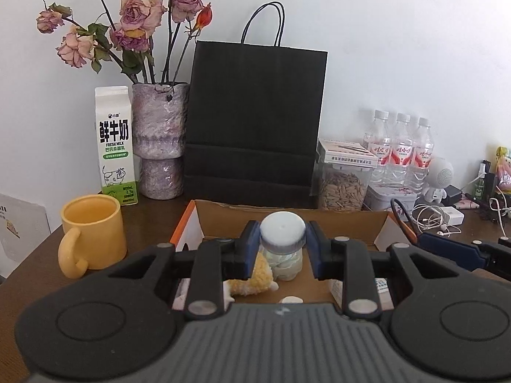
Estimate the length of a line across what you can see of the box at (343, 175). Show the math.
True size ~ 11.0 cm
Endpoints: (317, 174), (370, 178)
Apparent size = sqrt((370 - 317)**2 + (178 - 174)**2) = 53 px
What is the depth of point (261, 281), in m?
0.301
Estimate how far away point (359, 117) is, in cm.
63.5
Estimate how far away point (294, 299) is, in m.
0.303
